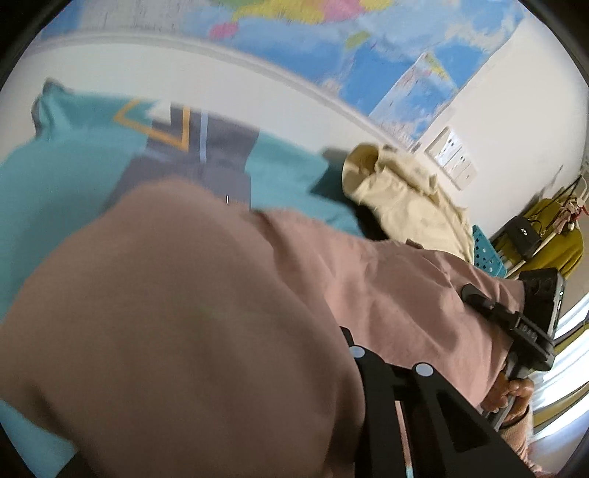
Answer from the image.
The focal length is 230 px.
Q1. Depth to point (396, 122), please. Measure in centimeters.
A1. 35.0cm or so.

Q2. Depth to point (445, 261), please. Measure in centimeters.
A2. 19.9cm or so.

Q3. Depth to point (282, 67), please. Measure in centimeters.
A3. 24.5cm or so.

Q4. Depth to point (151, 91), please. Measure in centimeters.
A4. 21.4cm or so.

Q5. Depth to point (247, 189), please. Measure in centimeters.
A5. 29.3cm or so.

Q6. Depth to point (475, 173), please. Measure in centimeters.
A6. 50.3cm or so.

